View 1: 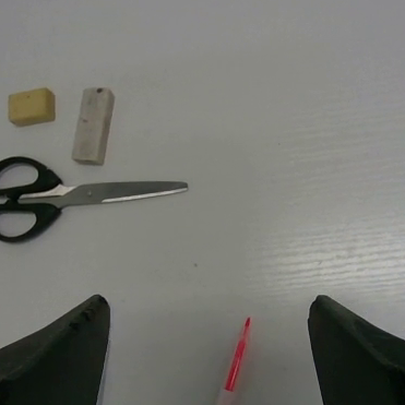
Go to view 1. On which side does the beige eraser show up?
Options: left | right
left

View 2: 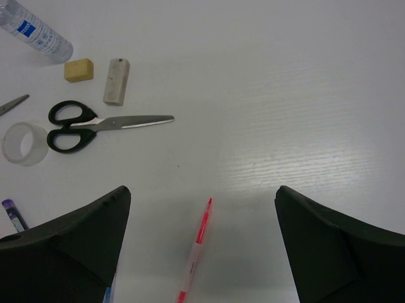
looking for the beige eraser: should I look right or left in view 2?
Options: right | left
left

